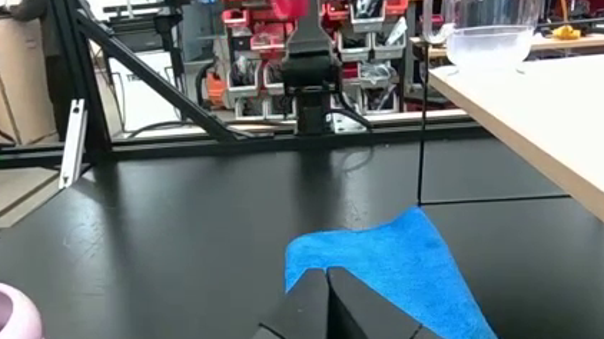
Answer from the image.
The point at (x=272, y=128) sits 31 inches from the camera.
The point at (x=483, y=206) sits 20 inches from the camera.
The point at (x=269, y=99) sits 98 inches from the camera.
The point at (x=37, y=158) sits 31 inches from the camera.
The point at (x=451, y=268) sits 15 inches from the camera.
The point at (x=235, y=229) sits 20 inches from the camera.
